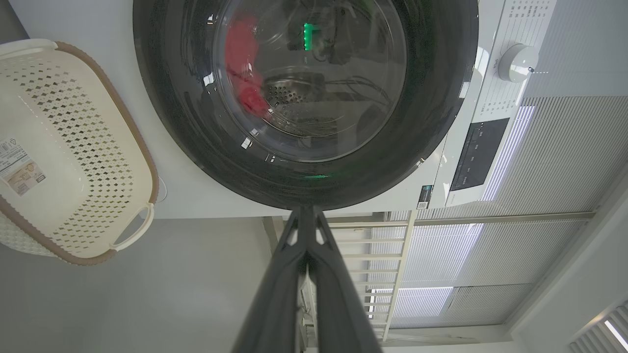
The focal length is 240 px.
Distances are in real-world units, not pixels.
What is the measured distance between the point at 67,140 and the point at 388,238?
5.443 ft

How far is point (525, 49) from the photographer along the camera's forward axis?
352 millimetres

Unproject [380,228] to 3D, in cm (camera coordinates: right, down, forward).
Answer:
(45.5, 40.4, 163.2)

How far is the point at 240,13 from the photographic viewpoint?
35.8 cm

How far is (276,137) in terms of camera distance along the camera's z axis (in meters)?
0.46

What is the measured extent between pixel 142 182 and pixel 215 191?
0.445 ft

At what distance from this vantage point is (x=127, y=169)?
0.45m

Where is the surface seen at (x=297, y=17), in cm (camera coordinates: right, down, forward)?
(-2.7, -25.0, 38.8)

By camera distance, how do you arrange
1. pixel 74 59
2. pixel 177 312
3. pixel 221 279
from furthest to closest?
1. pixel 221 279
2. pixel 177 312
3. pixel 74 59

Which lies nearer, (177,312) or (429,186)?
(429,186)

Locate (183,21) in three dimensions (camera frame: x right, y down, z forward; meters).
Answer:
(-0.175, -0.200, 0.314)

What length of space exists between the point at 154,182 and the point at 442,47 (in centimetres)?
54.1

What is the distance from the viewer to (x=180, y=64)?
34.5cm

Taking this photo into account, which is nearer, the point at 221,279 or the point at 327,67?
the point at 327,67

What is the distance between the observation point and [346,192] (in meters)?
0.45

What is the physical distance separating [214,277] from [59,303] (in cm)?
56.3

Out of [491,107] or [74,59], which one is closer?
[74,59]

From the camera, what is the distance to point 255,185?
443 mm

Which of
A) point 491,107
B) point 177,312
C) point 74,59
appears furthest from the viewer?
point 177,312

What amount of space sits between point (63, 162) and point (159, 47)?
29.0cm

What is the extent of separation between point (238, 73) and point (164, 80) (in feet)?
0.38

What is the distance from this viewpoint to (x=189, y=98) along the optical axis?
1.213 feet

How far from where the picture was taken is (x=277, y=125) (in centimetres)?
46.9
